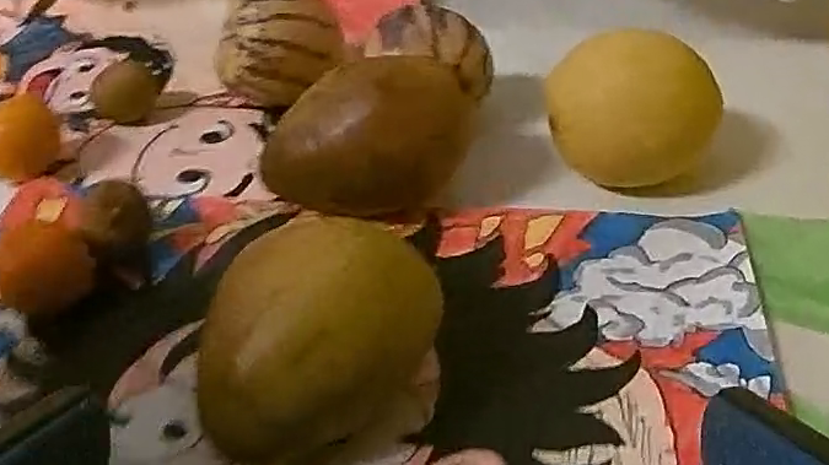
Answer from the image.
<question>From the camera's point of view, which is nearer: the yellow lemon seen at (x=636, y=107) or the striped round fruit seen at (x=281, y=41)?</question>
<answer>the yellow lemon</answer>
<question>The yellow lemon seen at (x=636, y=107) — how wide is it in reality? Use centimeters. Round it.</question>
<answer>approx. 6cm</answer>
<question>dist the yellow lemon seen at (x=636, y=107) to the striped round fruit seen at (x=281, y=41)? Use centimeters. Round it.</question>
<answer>approx. 14cm</answer>
